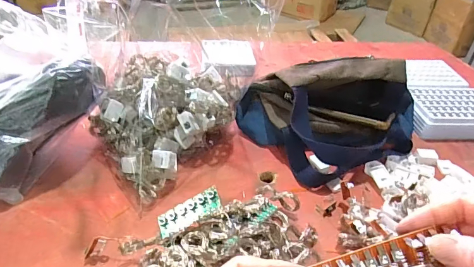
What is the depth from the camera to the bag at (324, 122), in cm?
47.3
